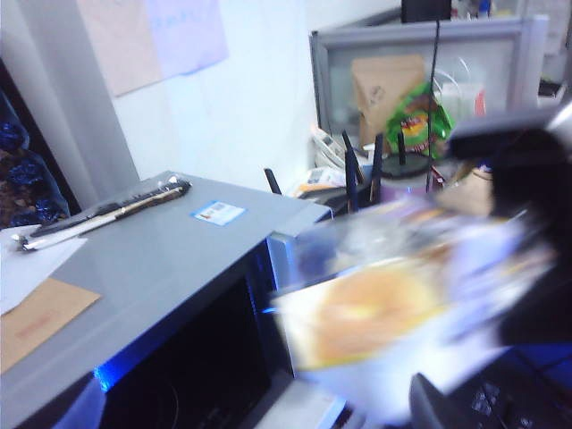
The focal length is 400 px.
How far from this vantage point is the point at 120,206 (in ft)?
1.808

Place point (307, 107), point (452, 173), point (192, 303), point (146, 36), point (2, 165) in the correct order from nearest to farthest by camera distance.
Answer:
point (192, 303)
point (2, 165)
point (146, 36)
point (452, 173)
point (307, 107)

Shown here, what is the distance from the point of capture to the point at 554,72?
208.4cm

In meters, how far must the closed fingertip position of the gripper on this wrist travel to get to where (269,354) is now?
0.446

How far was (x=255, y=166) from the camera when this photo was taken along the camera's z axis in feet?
3.371

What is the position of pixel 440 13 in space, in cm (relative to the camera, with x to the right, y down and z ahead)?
(56.9, -78.4, 158.5)

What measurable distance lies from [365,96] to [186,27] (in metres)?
0.574

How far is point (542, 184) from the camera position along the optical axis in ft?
0.775

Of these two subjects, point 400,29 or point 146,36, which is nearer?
point 146,36

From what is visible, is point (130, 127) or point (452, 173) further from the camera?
point (452, 173)

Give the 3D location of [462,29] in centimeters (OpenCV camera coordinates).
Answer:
(43.3, -47.9, 104.7)

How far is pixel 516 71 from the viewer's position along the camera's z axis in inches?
40.18

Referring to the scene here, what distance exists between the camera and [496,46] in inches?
40.45

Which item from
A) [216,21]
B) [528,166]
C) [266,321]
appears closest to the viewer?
[528,166]

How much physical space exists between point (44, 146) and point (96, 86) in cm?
13.1

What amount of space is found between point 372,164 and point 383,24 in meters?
0.870

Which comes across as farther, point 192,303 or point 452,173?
point 452,173

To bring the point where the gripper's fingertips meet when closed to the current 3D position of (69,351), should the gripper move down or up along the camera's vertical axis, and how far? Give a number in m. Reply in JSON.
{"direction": "down", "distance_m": 0.075}

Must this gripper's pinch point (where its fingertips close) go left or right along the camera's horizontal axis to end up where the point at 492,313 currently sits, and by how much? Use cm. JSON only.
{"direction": "right", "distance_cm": 9.3}

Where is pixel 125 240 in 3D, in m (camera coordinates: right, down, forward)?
(-0.201, 0.030, 0.486)

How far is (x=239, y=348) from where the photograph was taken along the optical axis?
0.491 metres

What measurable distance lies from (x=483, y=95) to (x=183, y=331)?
103.1cm

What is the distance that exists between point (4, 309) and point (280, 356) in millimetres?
309

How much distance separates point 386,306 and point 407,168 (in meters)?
0.893

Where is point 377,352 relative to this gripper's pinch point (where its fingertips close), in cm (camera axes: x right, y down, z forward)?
(4.2, 1.5, 6.2)

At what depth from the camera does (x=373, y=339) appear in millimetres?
157

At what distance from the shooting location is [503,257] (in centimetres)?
17.9
